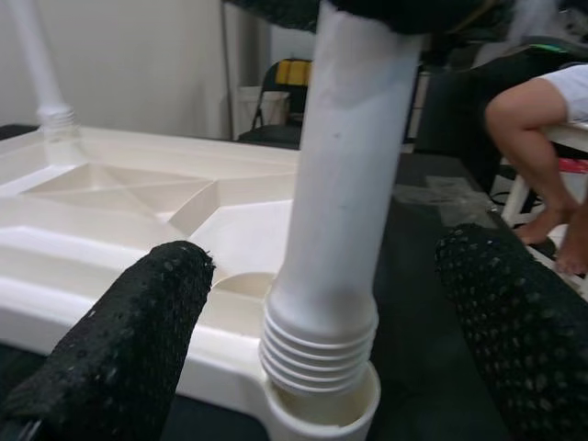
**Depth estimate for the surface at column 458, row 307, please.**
8.9cm

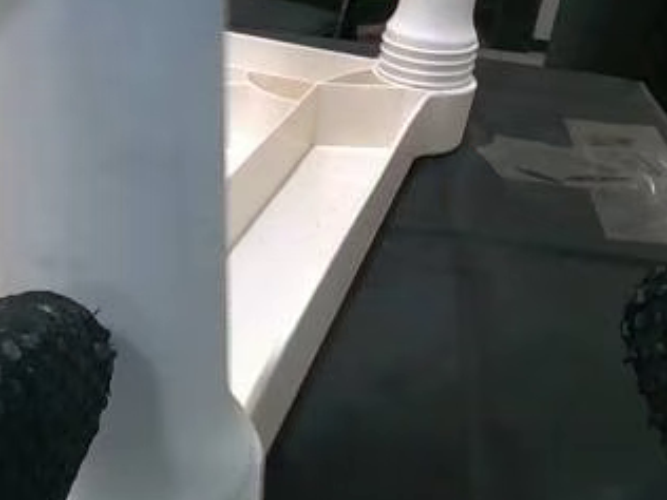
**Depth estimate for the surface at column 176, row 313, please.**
11.7cm

